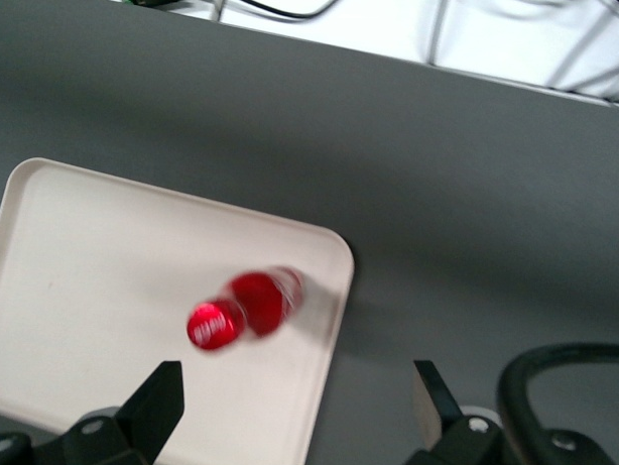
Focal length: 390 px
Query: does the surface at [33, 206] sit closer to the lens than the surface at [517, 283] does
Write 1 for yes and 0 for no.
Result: 0
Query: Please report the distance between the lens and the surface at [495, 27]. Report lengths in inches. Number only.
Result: 15.2
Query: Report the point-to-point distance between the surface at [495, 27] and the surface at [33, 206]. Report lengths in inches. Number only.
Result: 20.6
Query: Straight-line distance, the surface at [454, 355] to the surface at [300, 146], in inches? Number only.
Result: 10.0
